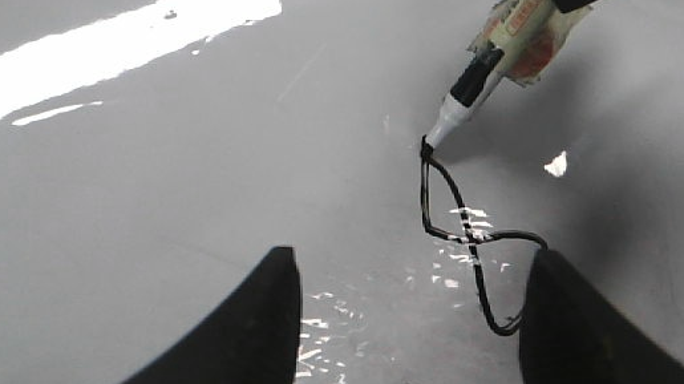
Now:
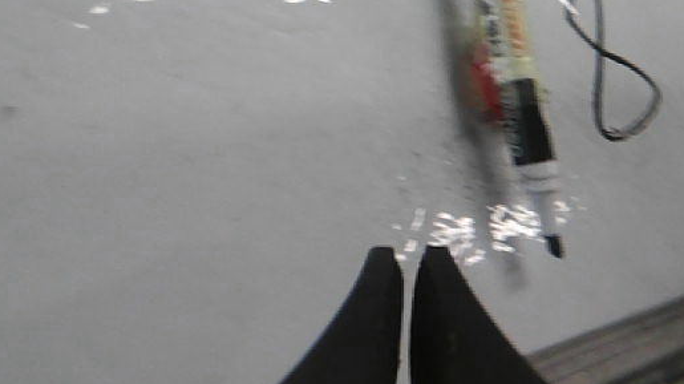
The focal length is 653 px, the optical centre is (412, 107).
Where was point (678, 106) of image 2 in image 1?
[569, 245]
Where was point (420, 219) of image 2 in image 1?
out of view
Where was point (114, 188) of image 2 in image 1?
out of view
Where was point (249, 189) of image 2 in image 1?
out of view
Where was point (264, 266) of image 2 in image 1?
out of view
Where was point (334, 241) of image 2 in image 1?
out of view
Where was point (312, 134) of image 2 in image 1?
out of view
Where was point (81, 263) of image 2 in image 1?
out of view
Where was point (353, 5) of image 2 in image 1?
out of view
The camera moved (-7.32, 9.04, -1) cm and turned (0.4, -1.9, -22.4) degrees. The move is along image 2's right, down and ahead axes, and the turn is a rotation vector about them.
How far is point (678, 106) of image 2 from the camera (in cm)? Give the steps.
Match in image 1: (569, 245)
Lens distortion: small
Corrected for the turn = (569, 245) rotated by (-0.4, 1.9, 22.4) degrees = (526, 305)
Shift in y = 305 - 106 = 199 px
Pixels from centre = 305 - 107 = 198 px
Depth = (focal length * move down - pixels from centre * move ahead) / shift = (653 * 9.04 - 198 * (-1)) / 199 = (5903.12 - (-198)) / 199 = 6101.12 / 199 = 30.7 cm
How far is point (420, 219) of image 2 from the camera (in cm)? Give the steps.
Match in image 1: out of view, so can't triangulate
Estimated depth: about 21.7 cm
